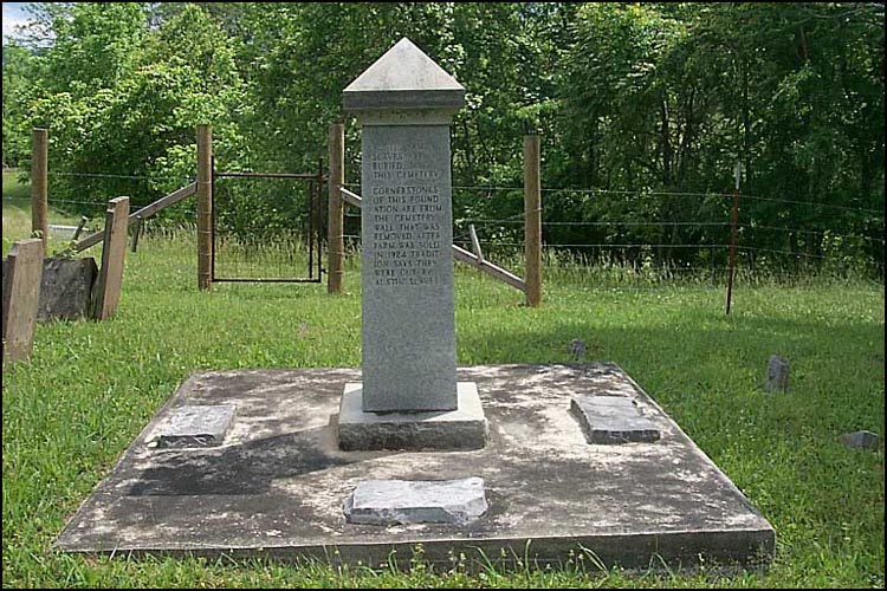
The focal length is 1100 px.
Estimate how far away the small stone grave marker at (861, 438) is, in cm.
600.4
